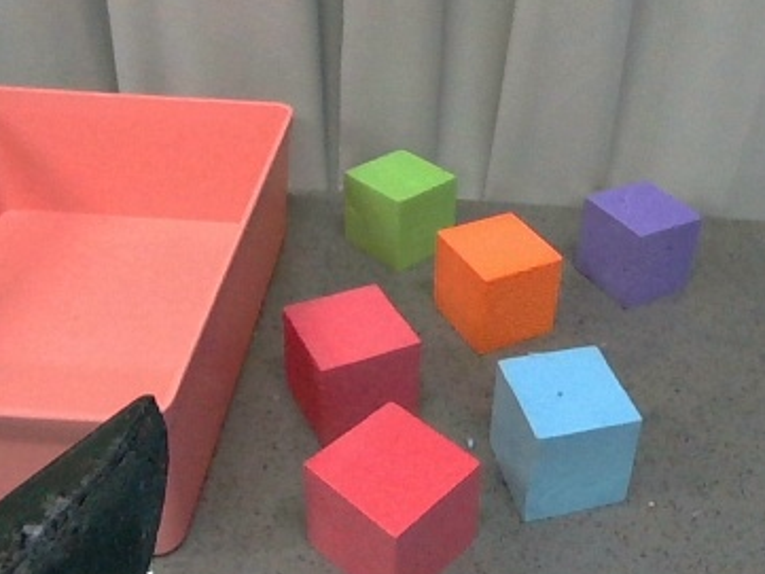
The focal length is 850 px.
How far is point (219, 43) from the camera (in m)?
0.659
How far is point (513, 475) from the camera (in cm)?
44.3
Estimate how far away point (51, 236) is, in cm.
64.0
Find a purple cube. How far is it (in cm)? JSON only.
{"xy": [636, 236], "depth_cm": 57.3}
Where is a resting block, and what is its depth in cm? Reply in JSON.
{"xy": [354, 352], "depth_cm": 45.5}
